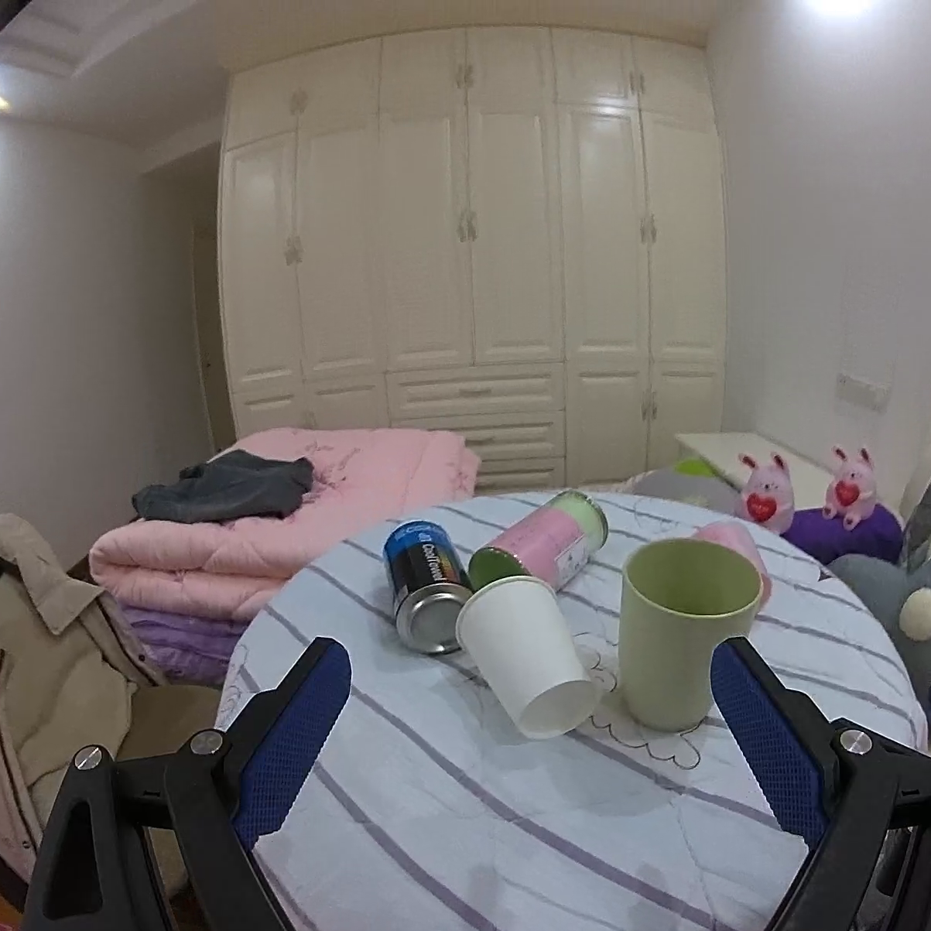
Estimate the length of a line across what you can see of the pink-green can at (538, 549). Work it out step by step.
Real size ~ 6.4 cm
Edge pixels: (519, 521), (563, 586)
Size in pixels = sqrt((563 - 519)**2 + (586 - 521)**2) = 78 px
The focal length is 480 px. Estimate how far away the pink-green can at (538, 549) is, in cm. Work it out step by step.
Depth = focal length * real size / size in pixels = 480 * 6.4 / 78 = 39.4 cm
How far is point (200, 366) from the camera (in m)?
2.96
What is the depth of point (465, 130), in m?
1.57
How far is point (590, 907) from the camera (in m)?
0.16
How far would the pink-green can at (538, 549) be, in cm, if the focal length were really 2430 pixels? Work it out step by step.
Depth = focal length * real size / size in pixels = 2430 * 6.4 / 78 = 199.4 cm
